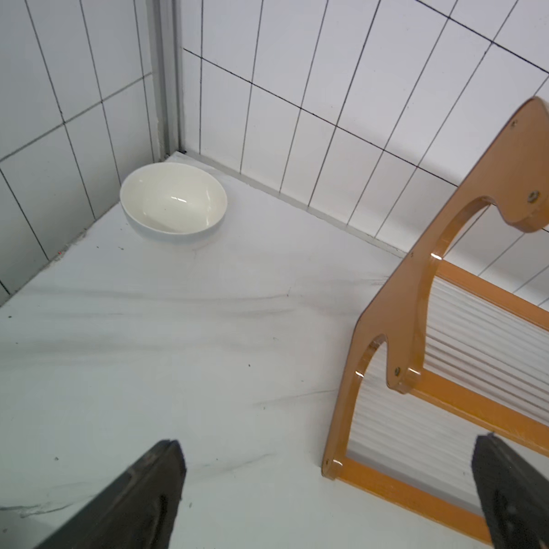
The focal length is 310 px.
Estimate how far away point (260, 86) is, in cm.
44.5
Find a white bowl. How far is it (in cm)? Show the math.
Pixel: (174, 199)
Edge pixels: (168, 162), (178, 236)
Apparent size = √((178 − 168)² + (236 − 162)²) = 75 px
Real size ≈ 10.0 cm
Depth = focal length × real size / apparent size = 310 × 10.0 / 75 = 41.3 cm
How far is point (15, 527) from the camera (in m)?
0.232
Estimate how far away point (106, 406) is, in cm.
29.0
